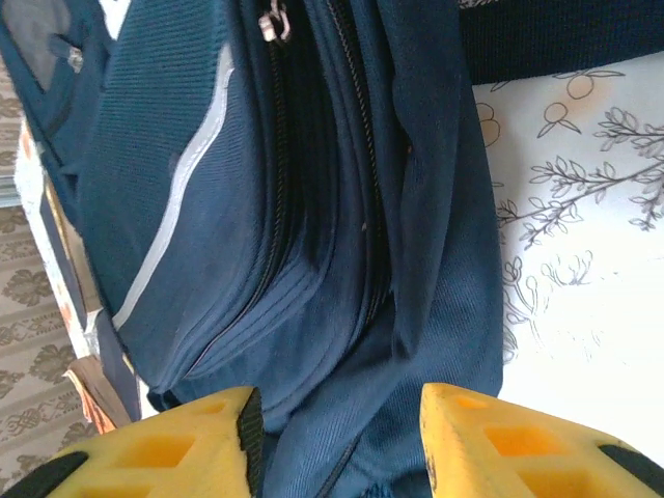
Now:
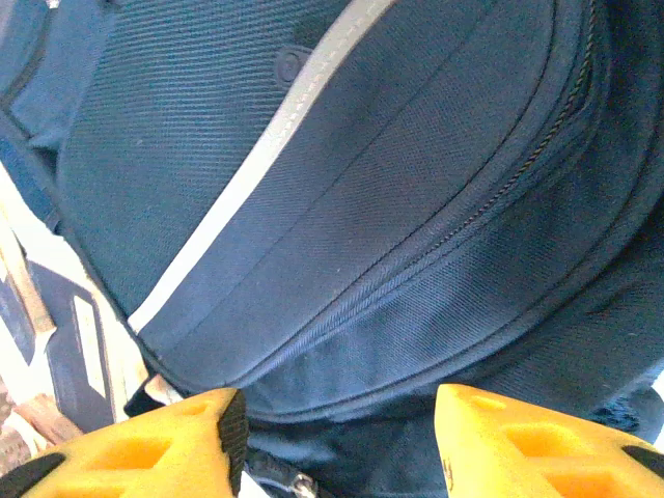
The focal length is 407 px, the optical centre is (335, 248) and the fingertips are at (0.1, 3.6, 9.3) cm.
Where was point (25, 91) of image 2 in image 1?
[59, 132]
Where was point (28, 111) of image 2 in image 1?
[61, 147]
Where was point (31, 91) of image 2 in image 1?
[62, 133]
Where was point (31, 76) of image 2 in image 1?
[63, 121]
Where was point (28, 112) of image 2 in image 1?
[61, 147]
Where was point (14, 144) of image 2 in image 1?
[53, 167]
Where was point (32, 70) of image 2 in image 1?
[64, 116]
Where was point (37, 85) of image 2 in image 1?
[66, 130]
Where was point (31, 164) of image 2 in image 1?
[63, 184]
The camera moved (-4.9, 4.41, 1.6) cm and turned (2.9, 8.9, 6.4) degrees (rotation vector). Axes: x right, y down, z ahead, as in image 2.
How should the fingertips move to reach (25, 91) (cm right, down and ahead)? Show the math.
Same point in image 1: (59, 132)
Lens distortion: small
Without the rotation = (59, 132) rotated by (-2.9, -8.9, -6.4) degrees = (-53, 179)
Shift in y = 179 − 91 = 88 px
Pixels from centre = 179 − 248 = -69 px
Depth = (focal length × move down − pixels from centre × move ahead) / shift = (407 × 4.41 − (-69) × 1.6) / 88 = (1794.87 − (-110.4)) / 88 = 1905.27 / 88 = 21.7 cm
Right of the camera ≈ -16.8 cm
Down from the camera ≈ -8.5 cm
Offset = (right, down, depth) − fingertips = (-16.8, -8.5, 21.7) − (0.1, 3.6, 9.3) = (-16.9, -12.1, 12.4) cm
Would closing now pinch that exact spot? no
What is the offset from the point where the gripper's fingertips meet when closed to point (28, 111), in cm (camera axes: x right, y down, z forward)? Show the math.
Same point in image 1: (61, 147)
Lens distortion: small
Without the rotation = (61, 147) rotated by (-2.9, -8.9, -6.4) degrees = (-49, 195)
Shift in y = 195 − 111 = 84 px
Pixels from centre = 195 − 248 = -53 px
Depth = (focal length × move down − pixels from centre × move ahead) / shift = (407 × 4.41 − (-53) × 1.6) / 84 = (1794.87 − (-84.8)) / 84 = 1879.67 / 84 = 22.4 cm
Right of the camera ≈ -17.2 cm
Down from the camera ≈ -7.6 cm
Offset = (right, down, depth) − fingertips = (-17.2, -7.6, 22.4) − (0.1, 3.6, 9.3) = (-17.3, -11.2, 13.1) cm
Would closing now pinch that exact spot? no
